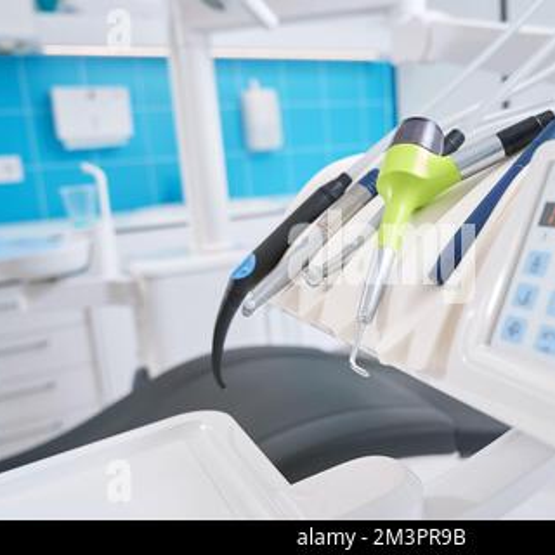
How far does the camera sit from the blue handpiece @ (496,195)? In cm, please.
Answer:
52.8 centimetres.
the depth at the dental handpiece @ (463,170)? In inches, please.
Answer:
About 22.9 inches.
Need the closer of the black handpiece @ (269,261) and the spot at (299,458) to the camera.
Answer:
It's the black handpiece @ (269,261).
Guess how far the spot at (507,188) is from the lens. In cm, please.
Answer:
53.3 centimetres, roughly.
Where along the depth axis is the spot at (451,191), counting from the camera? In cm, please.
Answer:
58.9 centimetres.
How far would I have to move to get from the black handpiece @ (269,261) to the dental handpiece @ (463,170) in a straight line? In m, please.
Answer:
Around 0.161 metres.
